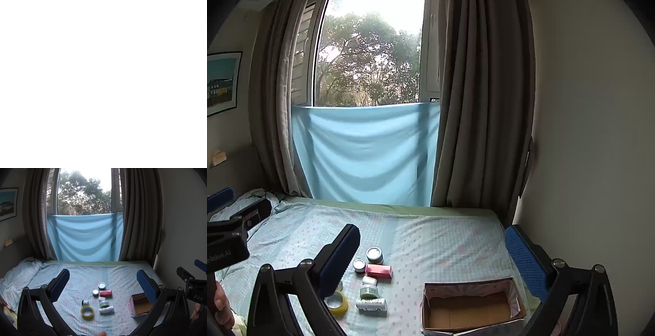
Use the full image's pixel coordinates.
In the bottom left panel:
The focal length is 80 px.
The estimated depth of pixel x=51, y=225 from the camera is 105.6 cm.
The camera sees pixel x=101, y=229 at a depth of 112.7 cm.
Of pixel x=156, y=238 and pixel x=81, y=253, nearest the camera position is pixel x=156, y=238.
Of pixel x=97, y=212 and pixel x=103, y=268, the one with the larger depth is pixel x=97, y=212.
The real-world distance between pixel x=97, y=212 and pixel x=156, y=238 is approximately 91.5 cm.
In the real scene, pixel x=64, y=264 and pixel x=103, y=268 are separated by 54.3 cm, point to point.
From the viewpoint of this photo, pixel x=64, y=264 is 99.7 cm away.
